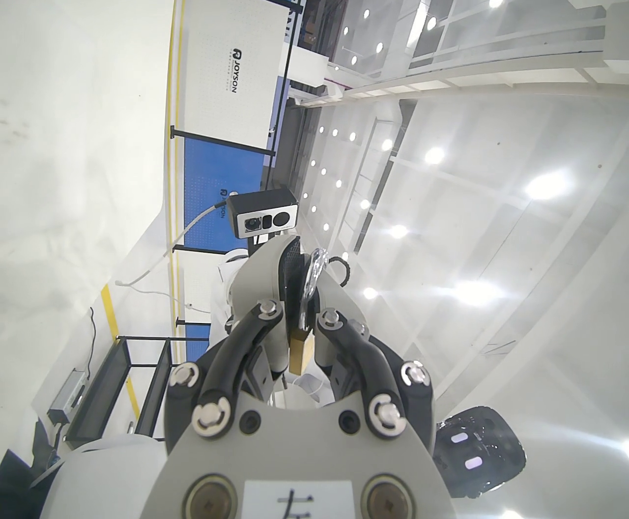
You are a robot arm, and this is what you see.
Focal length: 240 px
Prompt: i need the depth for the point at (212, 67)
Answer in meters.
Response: Looks like 2.112 meters.

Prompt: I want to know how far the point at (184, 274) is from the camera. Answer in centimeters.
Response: Around 338.0 centimeters.

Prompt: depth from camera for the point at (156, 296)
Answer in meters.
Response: I'd say 2.664 meters.

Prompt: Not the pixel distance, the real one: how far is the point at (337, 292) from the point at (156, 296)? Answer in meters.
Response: About 3.118 meters, straight-line.

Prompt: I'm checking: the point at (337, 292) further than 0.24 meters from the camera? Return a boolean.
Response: False

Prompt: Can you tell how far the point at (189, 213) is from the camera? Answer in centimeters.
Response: Its depth is about 294.7 centimeters.

